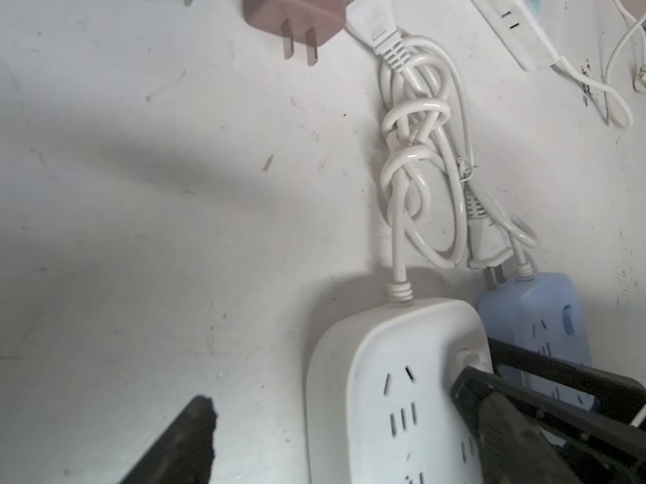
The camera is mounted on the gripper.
Q: Which way across the photo must the light blue socket block at (x=531, y=315) be dragged so that it reaches the white square socket block at (x=392, y=451)? Answer right or left. Return JSON.
A: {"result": "left"}
Q: Destination is the light blue socket block at (x=531, y=315). Moving the white square socket block at (x=392, y=451) there: closer to the camera or farther from the camera? Return JSON.
A: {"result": "farther"}
Q: On screen, relative to the light blue socket block at (x=531, y=315), is the white square socket block at (x=392, y=451) up or down? Return JSON.
A: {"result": "down"}
